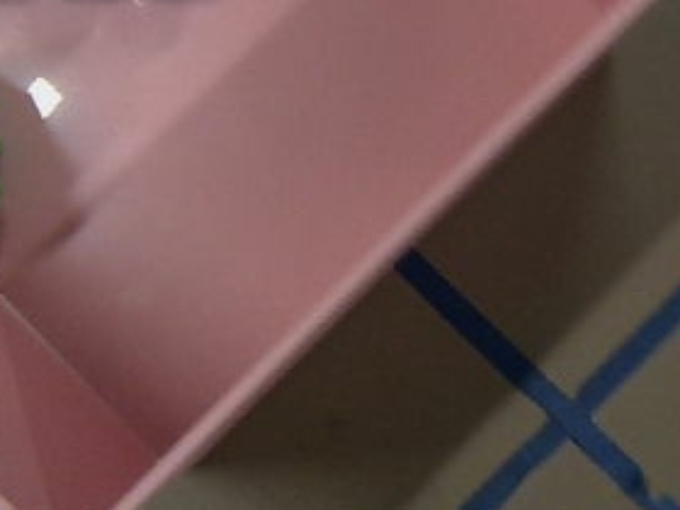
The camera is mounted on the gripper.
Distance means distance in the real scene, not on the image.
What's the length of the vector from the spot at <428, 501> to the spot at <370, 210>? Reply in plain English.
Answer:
Straight-line distance, the spot at <428, 501> to the spot at <370, 210>: 0.102 metres.
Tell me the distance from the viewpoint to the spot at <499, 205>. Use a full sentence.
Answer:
From the lens, the spot at <499, 205> is about 0.394 metres away.
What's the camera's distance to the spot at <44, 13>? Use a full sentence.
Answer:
Seen from the camera, the spot at <44, 13> lies at a depth of 0.420 metres.
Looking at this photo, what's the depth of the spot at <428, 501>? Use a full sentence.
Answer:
The scene depth at the spot at <428, 501> is 0.389 metres.
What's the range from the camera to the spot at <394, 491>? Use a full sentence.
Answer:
The camera sees the spot at <394, 491> at a depth of 0.391 metres.
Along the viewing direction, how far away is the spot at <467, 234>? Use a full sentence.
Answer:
Relative to the camera, the spot at <467, 234> sits at a depth of 0.394 metres.
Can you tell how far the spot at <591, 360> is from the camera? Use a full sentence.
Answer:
In this image, the depth of the spot at <591, 360> is roughly 0.384 metres.
